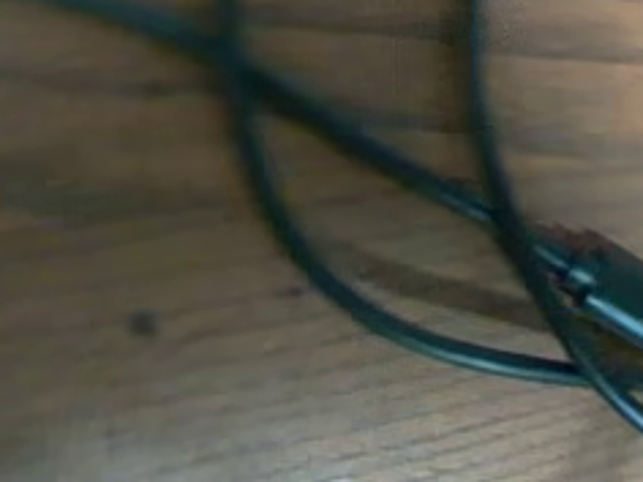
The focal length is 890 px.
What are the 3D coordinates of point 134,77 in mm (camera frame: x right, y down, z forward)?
(-30, -28, 164)

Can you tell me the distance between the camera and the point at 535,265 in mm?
168

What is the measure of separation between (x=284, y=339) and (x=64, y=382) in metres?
0.036

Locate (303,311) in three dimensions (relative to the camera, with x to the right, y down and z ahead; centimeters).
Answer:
(-0.2, 1.3, 16.5)

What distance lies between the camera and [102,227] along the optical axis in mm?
161

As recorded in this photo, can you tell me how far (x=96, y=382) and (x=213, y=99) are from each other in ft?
0.172

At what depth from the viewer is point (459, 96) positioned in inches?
6.80

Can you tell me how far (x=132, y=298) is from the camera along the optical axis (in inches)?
6.34

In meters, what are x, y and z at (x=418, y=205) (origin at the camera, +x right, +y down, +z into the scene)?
(0.019, -0.007, 0.170)

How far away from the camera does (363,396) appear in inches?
6.51

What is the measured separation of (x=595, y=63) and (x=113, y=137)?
94 millimetres

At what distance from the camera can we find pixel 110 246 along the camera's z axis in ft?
0.529

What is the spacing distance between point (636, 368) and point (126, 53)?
0.113 meters

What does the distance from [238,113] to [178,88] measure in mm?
11

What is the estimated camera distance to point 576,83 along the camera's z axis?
177 millimetres

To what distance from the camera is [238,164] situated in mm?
165

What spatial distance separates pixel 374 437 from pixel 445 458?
0.015 metres

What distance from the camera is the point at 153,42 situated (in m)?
0.165
